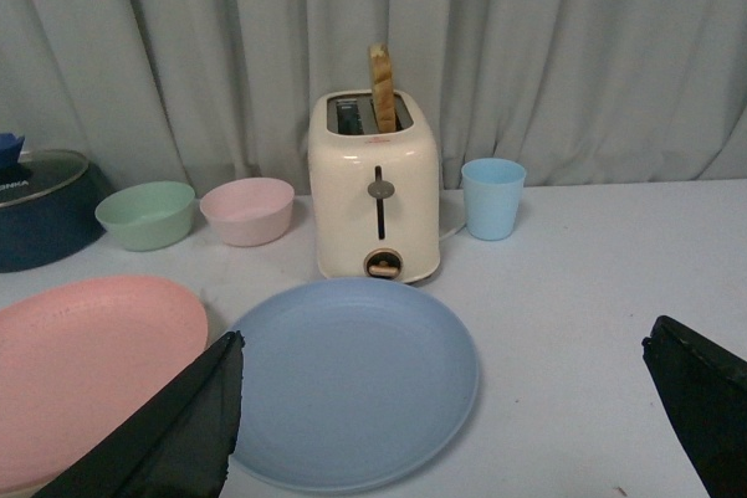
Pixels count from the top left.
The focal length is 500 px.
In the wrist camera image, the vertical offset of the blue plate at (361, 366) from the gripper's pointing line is 0.262 meters down.
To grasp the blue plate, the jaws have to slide left.
